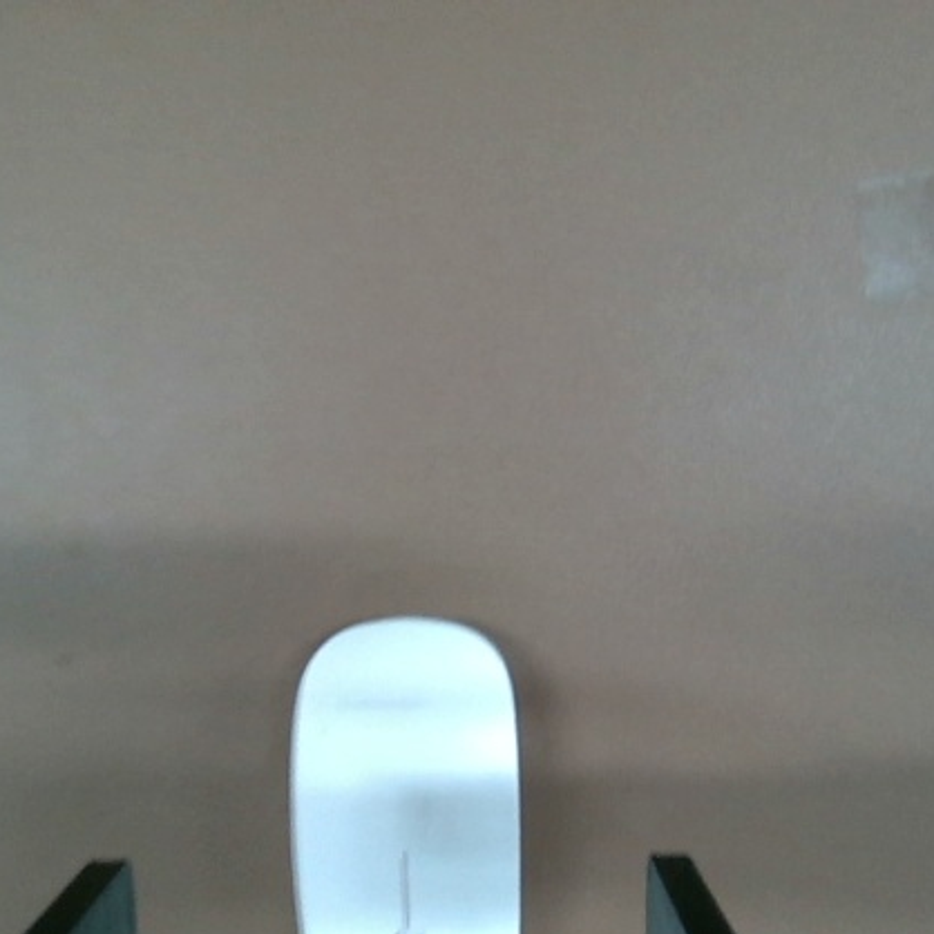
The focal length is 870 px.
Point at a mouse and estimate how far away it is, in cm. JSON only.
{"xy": [405, 780], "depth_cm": 23.0}
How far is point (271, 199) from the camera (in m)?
0.23
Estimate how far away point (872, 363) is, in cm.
22.1
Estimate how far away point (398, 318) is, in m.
0.23
